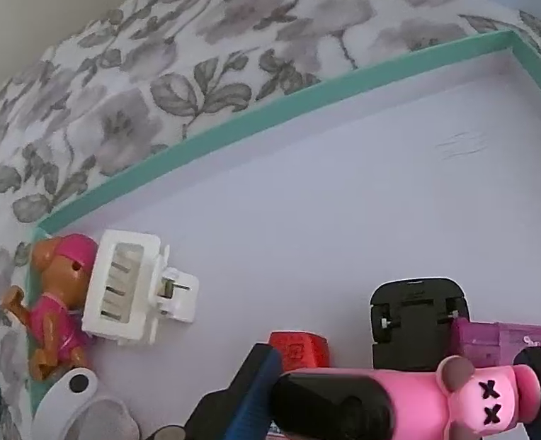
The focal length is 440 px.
Q1. In three-dimensional space, how far apart are the teal-rimmed white tray at column 272, row 111 and the black holder at column 413, row 317? Roughly is fine.
A1. 12 cm

Q2. The black holder at column 413, row 317 and the teal-rimmed white tray at column 272, row 111: which is further from the camera?
A2. the teal-rimmed white tray

Q3. camera to the red-capped tube at column 300, row 353 distance pls
Roughly is fine.
A3. 15 cm

Q4. Tell me the distance from the camera to the surface at column 338, row 71. Roughly is fine.
A4. 24 cm

Q5. i need the depth for the surface at column 190, row 370
Roughly is fine.
A5. 19 cm

